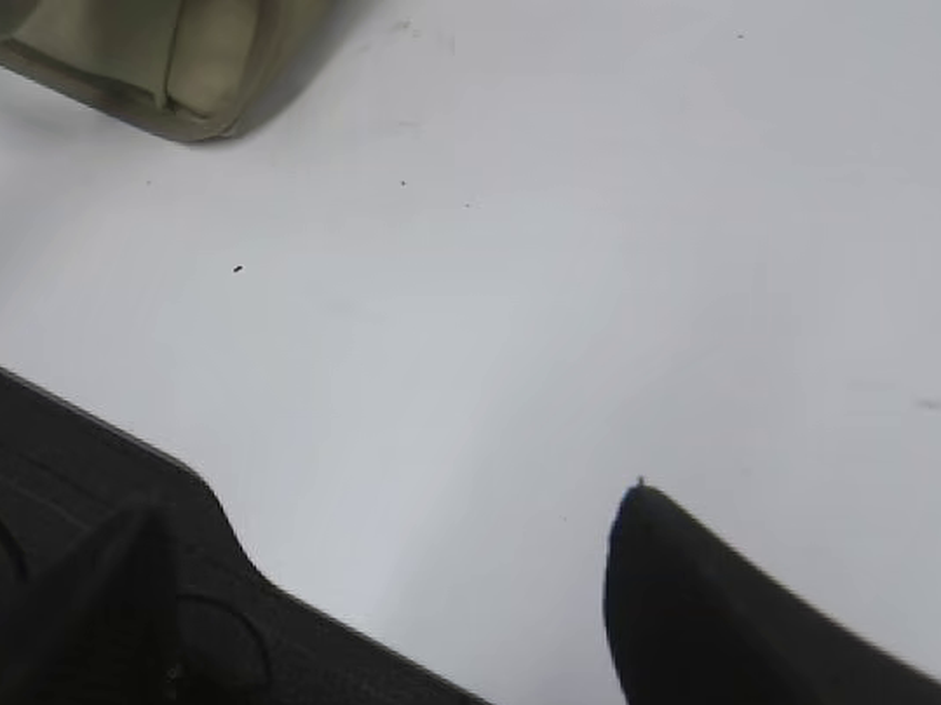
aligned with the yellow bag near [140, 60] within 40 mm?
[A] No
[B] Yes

A

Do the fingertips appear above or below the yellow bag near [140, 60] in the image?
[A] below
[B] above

A

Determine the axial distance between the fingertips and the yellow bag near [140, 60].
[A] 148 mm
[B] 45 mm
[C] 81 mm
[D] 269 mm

D

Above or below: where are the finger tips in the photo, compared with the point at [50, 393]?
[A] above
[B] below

B

